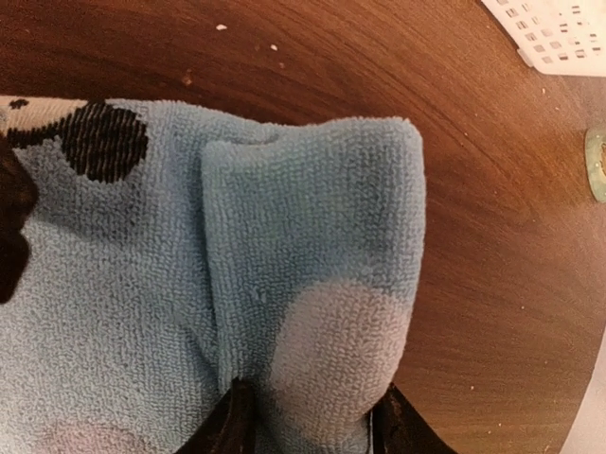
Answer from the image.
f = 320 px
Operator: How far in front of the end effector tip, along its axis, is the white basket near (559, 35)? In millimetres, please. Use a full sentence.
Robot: Depth-wise, along the approach, the white basket lies in front of the fingers by 105 mm.
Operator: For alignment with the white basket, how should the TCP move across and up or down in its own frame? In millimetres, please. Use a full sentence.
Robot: To face the white basket head-on, the hand should translate 153 mm to the right and 142 mm up.
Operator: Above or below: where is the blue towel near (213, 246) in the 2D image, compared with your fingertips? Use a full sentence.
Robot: In the 2D image, the blue towel near (213, 246) is above the fingertips.
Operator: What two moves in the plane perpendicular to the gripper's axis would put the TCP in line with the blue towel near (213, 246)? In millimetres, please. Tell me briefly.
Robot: It's 27 mm to the left and 48 mm up.
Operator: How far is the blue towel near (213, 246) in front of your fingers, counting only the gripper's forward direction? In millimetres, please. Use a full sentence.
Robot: Along the gripper's pointing direction, the blue towel lies ahead of the fingertips by 12 mm.
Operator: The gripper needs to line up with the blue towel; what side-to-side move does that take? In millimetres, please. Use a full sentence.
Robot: For the fingers to line up with the blue towel, the hand should shift 27 mm to the left.
